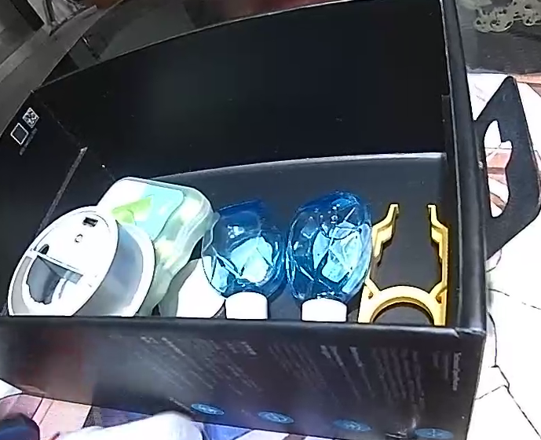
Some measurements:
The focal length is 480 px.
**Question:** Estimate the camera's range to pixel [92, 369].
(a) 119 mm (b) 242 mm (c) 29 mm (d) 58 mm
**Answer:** a

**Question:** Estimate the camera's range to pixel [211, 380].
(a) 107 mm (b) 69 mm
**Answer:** a

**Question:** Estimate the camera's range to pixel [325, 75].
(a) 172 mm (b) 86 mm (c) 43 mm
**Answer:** a

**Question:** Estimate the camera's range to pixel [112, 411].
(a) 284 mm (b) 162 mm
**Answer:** b

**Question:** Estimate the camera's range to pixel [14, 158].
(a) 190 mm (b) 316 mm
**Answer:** a

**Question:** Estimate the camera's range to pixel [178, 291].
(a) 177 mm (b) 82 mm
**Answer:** a

